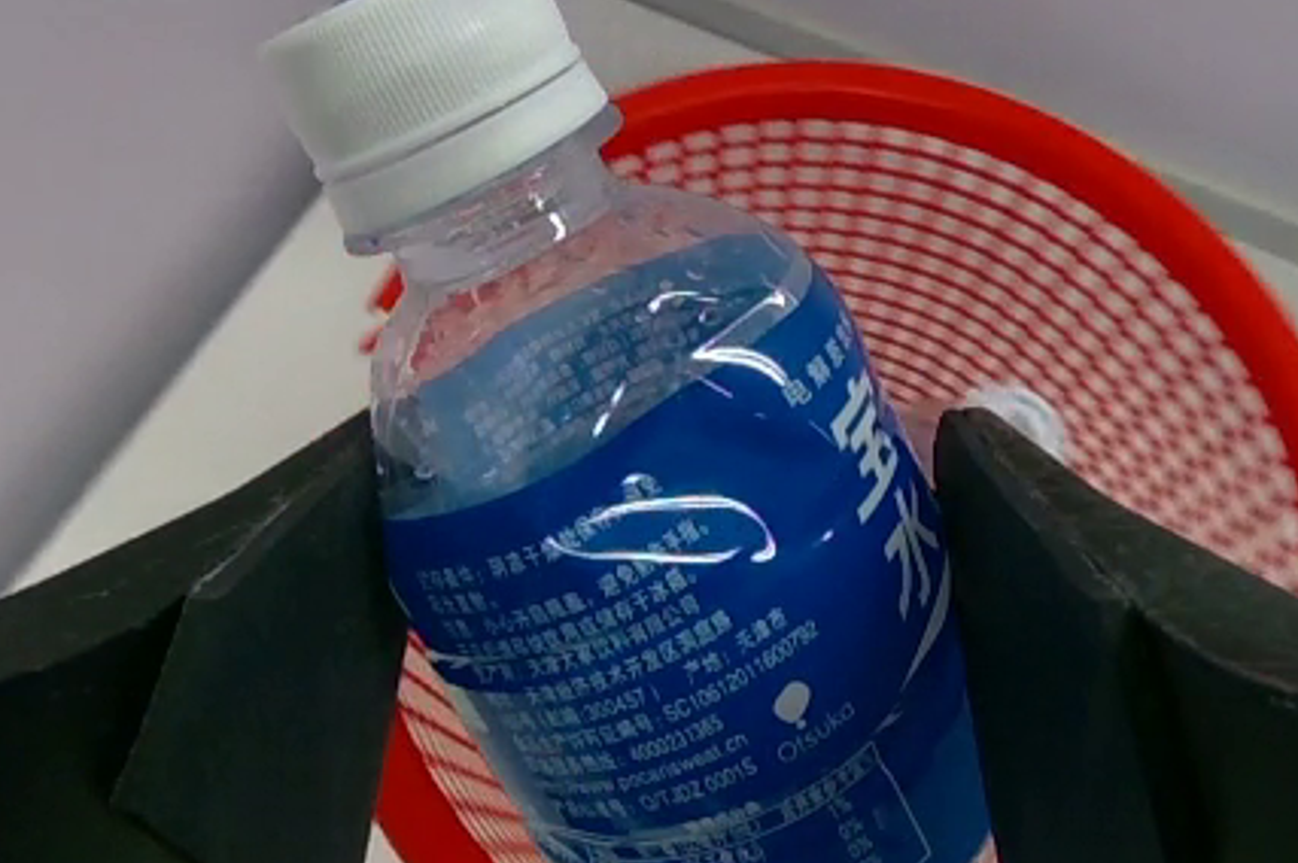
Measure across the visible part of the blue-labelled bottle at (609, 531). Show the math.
Actual size ≈ 5.4 cm
Opposite edges: (413, 621), (889, 405)
Size in pixels = √((889 - 413)² + (621 - 405)²) = 523 px
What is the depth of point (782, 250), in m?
0.127
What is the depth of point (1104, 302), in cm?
34.3
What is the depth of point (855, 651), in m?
0.115
